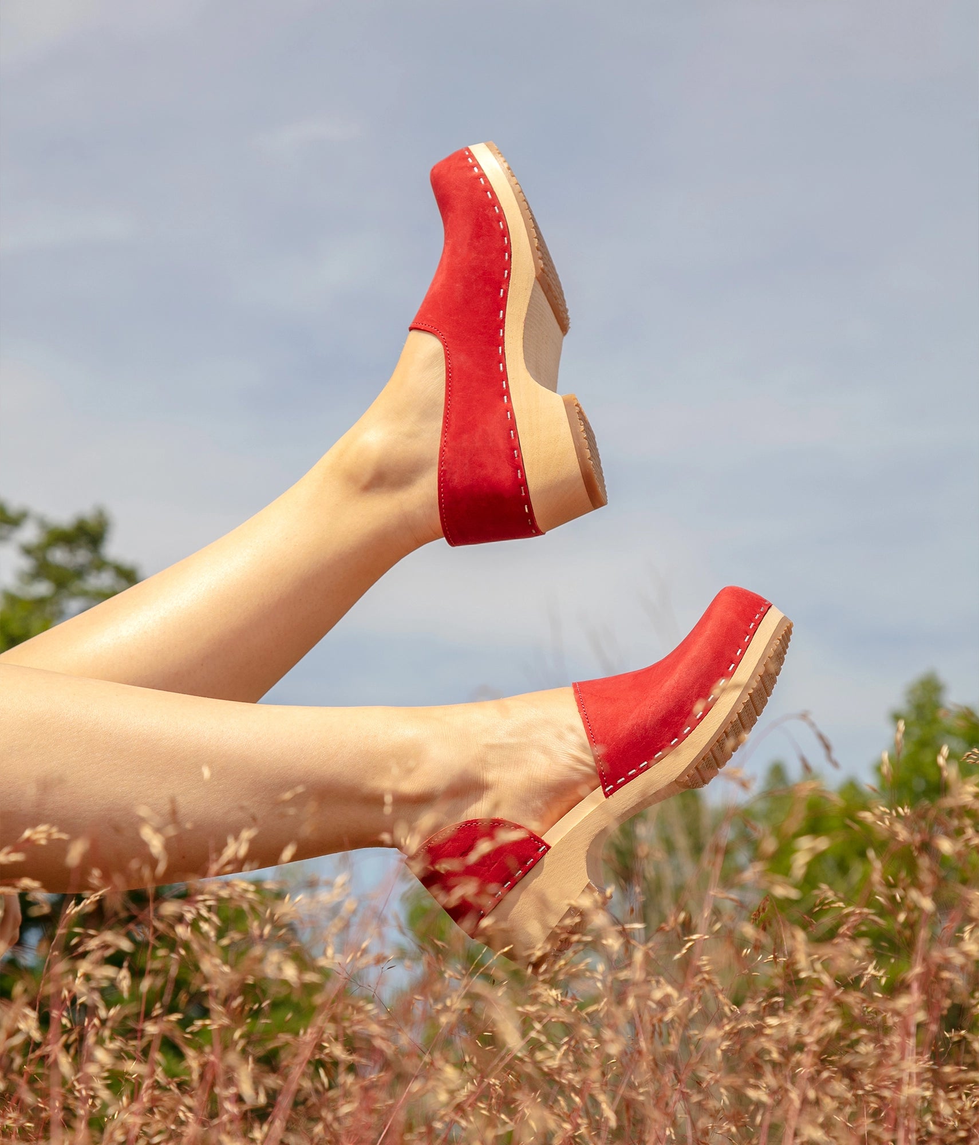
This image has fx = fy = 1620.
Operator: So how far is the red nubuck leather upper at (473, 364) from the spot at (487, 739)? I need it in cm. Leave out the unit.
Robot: 26
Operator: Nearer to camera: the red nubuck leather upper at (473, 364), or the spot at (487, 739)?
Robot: spot at (487, 739)
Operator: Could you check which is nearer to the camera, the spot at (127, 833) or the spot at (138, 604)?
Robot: spot at (127, 833)
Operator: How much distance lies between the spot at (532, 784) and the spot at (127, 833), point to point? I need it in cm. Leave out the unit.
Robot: 21
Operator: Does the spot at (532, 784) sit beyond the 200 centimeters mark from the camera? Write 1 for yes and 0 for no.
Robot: 0
